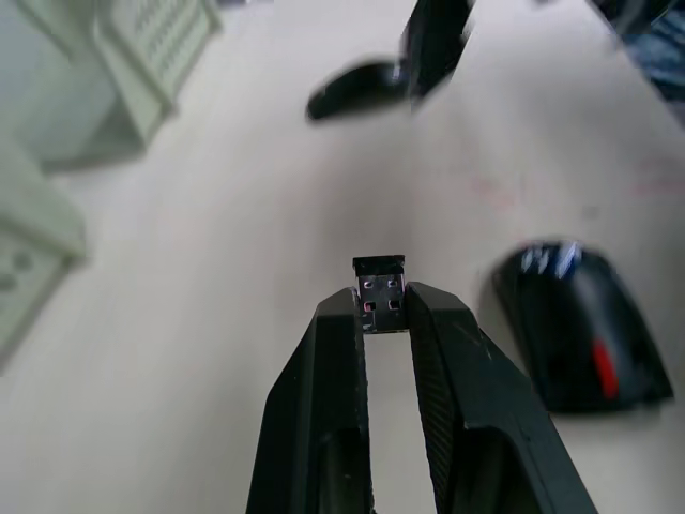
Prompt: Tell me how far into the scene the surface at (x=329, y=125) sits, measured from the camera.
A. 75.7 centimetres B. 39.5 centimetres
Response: B

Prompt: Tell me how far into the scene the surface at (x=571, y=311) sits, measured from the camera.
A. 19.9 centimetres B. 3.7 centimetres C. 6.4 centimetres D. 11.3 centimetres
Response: A

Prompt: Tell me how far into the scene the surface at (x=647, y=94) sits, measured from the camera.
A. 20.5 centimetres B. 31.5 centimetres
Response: B

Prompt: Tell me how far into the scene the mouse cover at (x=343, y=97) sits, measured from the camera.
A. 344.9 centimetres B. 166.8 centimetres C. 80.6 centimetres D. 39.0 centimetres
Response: D

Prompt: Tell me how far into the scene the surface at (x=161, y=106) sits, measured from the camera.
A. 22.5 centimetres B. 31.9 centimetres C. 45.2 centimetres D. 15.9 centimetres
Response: C

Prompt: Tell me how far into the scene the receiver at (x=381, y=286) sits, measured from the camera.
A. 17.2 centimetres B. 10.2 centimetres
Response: B

